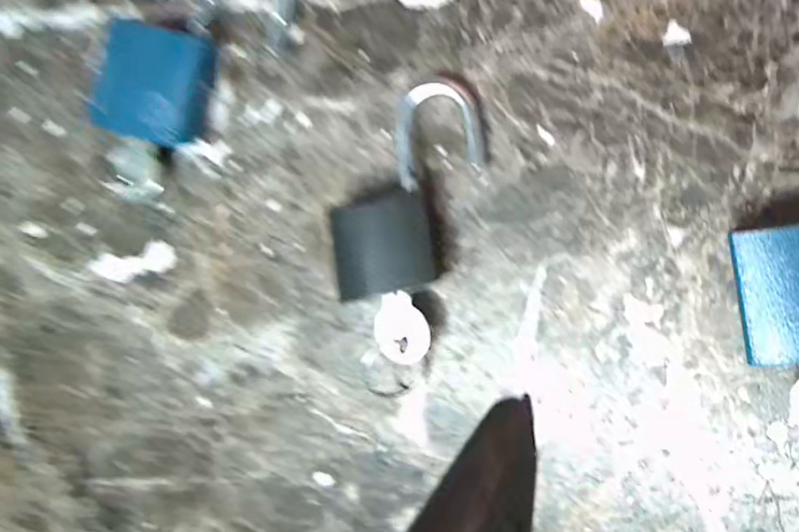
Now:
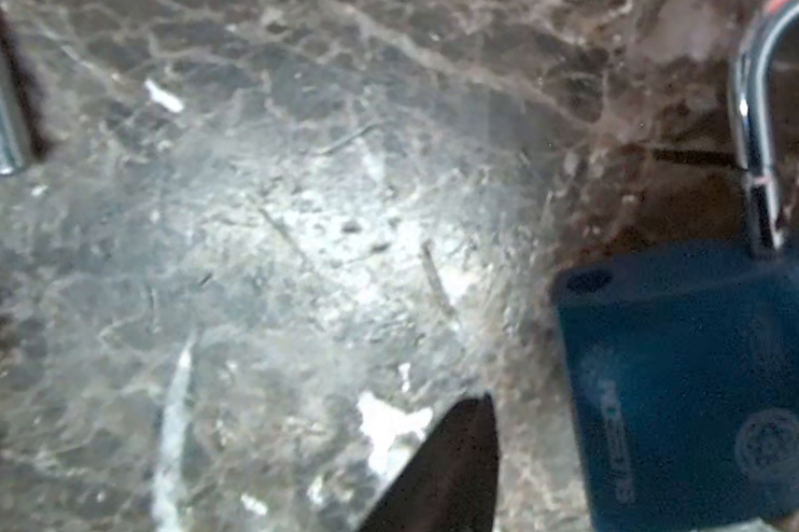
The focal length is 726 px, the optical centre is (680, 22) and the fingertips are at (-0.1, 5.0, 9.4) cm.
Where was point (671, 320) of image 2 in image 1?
[787, 243]
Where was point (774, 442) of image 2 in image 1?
out of view
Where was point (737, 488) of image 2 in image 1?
out of view
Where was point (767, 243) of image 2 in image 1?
out of view
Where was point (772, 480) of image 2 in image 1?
out of view
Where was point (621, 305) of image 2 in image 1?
[761, 235]
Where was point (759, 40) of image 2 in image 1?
out of view
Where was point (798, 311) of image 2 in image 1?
out of view
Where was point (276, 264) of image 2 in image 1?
[588, 221]
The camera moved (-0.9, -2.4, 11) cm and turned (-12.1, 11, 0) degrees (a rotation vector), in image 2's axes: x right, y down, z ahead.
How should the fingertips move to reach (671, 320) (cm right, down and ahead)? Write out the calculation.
Same point in image 1: (787, 243)
Lens distortion: small
With the camera's turn undone = (787, 243) rotated by (12.1, -11, 0) degrees = (645, 82)
Shift in y = 82 - 320 = -238 px
Pixels from centre = 82 - 22 = 60 px
Depth = (focal length * move down - pixels from centre * move ahead) / shift = (726 * (-2.4) - 60 * 11) / (-238) = (-1742.4 - 660) / (-238) = -2402.4 / (-238) = 10.1 cm
Right of the camera: about -0.1 cm
Down from the camera: about 3.9 cm
Offset = (right, down, depth) - fingertips = (-0.1, 3.9, 10.1) - (-0.1, 5.0, 9.4) = (0.0, -1.1, 0.7) cm
Between the fingers? maybe
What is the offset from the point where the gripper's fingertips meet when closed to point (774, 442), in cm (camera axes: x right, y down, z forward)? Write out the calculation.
Same point in image 1: out of view, so can't triangulate
Depth: about 10.0 cm
Right of the camera: about 1.3 cm
Down from the camera: about 5.4 cm
Offset = (right, down, depth) - fingertips = (1.3, 5.4, 10.0) - (-0.1, 5.0, 9.4) = (1.4, 0.4, 0.6) cm
Between the fingers? yes
